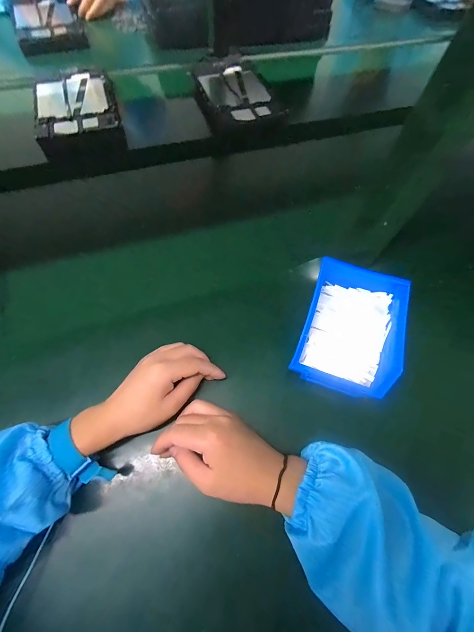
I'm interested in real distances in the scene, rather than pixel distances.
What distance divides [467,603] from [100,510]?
1.102 ft

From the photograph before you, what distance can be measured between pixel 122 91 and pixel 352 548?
36.03 inches

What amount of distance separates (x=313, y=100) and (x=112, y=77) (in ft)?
2.00

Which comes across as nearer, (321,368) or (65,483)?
(65,483)

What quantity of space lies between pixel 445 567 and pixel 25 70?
112.4 centimetres

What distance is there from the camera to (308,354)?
1.091ft

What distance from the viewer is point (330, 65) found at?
32.19 inches

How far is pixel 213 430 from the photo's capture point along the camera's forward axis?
27.3cm

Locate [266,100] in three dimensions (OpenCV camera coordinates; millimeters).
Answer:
(64, -465, 593)

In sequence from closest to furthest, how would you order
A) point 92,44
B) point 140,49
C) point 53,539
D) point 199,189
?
point 53,539
point 199,189
point 92,44
point 140,49

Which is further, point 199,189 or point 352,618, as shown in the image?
point 199,189

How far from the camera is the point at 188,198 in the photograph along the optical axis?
24.05 inches

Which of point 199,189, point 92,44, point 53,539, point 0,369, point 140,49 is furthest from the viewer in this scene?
point 140,49

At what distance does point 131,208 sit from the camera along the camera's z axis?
52.8 centimetres

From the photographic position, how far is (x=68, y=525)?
282mm

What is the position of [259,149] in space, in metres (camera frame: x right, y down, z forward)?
(0.055, -0.405, 0.667)

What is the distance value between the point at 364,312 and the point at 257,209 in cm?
51.2

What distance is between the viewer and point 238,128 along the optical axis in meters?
0.62

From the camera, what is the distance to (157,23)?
67.0cm

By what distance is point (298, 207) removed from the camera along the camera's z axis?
2.479ft

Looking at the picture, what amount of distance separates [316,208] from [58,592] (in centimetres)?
83.9

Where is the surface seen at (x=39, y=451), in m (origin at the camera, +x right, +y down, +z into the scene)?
(-0.183, 0.125, 0.254)

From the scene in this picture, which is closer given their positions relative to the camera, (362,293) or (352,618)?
(352,618)
